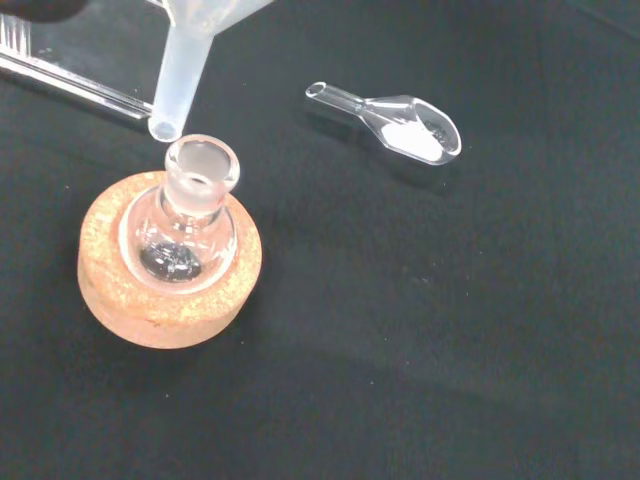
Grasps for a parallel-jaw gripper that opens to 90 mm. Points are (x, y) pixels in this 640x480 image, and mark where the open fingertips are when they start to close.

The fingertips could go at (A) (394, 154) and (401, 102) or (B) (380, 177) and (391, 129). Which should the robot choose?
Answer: A

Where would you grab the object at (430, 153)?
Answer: [[377, 153], [391, 93]]

